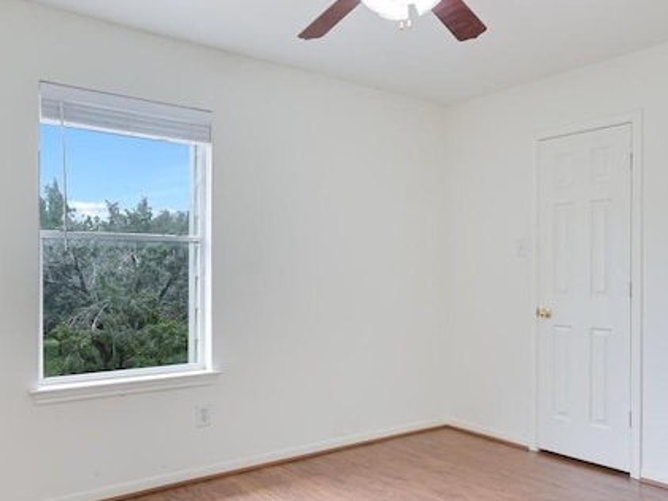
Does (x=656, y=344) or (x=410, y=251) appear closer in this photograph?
(x=656, y=344)

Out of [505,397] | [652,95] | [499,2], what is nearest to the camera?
[499,2]

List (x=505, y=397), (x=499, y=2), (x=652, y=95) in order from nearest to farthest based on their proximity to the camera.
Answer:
(x=499, y=2), (x=652, y=95), (x=505, y=397)

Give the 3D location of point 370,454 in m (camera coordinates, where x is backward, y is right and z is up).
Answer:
(-3.84, 0.24, -1.36)

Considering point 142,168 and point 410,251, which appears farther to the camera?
point 410,251

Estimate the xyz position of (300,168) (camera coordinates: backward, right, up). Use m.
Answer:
(-3.85, -0.21, 0.53)

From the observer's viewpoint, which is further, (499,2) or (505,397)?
(505,397)

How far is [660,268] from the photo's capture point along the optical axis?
3.26 metres

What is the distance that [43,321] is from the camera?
2.99 meters

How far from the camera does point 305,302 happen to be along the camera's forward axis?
3.83m

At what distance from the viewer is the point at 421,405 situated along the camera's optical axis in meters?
4.42

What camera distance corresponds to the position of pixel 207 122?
11.4 feet

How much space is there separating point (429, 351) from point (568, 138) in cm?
184

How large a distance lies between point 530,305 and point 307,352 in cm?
156

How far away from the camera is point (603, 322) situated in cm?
353

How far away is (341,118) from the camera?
13.3ft

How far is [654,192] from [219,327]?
2.63m

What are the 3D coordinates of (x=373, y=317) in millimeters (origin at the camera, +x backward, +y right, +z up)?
(-4183, 288, -487)

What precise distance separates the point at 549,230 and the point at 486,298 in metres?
0.71

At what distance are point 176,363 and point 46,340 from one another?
714 mm

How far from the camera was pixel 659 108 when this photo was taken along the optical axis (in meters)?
3.30

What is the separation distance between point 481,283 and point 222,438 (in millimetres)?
2151

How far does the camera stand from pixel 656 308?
3268 millimetres
